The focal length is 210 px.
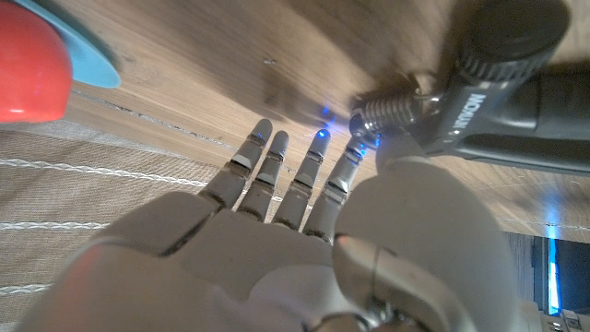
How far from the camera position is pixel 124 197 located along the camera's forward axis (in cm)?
45.2

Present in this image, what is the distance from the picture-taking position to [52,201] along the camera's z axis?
0.40 m

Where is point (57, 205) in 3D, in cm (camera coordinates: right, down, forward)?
(-46.6, 5.7, 40.0)

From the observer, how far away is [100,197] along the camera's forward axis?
432mm

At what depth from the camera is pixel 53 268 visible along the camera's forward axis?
15.35 inches

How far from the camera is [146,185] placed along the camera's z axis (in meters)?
0.47

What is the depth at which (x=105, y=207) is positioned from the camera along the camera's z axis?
1.427 ft

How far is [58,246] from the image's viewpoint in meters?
0.40

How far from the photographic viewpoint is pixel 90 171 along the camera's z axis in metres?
0.43

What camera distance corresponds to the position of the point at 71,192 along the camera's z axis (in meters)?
0.41
